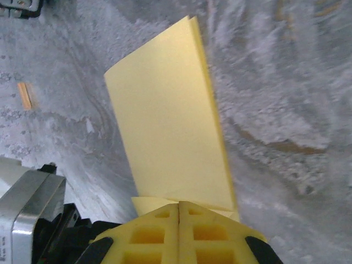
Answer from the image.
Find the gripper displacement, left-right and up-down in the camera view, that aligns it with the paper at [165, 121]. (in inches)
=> 0.3 inches left, then 0.8 inches up
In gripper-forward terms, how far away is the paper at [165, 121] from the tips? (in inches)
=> 2.3 inches
